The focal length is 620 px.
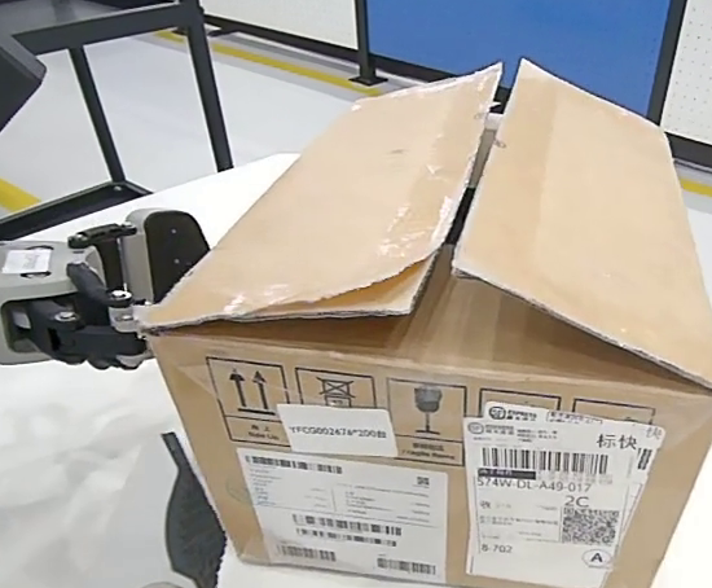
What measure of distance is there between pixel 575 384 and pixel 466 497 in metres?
0.089

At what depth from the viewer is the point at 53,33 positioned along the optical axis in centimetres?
85.3

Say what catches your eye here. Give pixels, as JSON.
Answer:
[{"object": "box", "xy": [451, 307]}]

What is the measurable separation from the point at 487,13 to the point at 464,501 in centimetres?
266.9

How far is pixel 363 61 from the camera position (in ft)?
10.094

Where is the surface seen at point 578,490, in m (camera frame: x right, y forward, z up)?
(0.098, 0.270, -0.093)

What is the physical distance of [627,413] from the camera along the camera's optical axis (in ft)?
0.780

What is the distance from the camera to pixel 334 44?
3202 millimetres

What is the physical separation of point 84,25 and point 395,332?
759mm

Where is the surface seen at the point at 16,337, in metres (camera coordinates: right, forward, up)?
(-0.157, 0.338, -0.024)

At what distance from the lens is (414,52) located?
2950 millimetres

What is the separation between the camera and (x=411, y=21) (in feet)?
9.455

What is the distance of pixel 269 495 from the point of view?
32.6cm

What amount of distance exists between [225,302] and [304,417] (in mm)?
60

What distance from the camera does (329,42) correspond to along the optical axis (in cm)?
321.4
